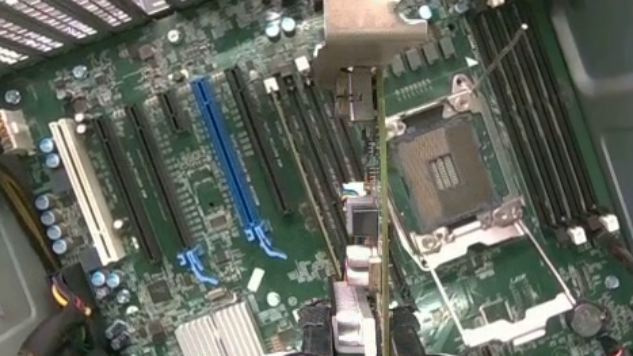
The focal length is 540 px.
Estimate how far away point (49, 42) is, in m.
0.286
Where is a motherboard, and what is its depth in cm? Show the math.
Position in the image: (197, 169)
Edge pixels: (86, 271), (575, 97)
Apparent size = sqrt((575 - 86)^2 + (271 - 97)^2) = 519 px
True size ≈ 30.7 cm
Depth = focal length * true size / apparent size = 540 * 30.7 / 519 = 31.9 cm
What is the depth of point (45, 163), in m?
0.308
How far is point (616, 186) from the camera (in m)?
0.313
